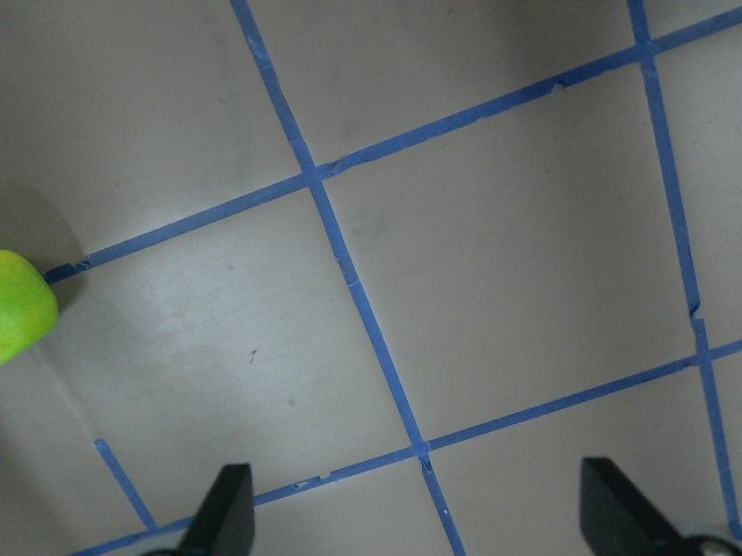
[INFO] the apple distance (gripper tips): 0.31 m
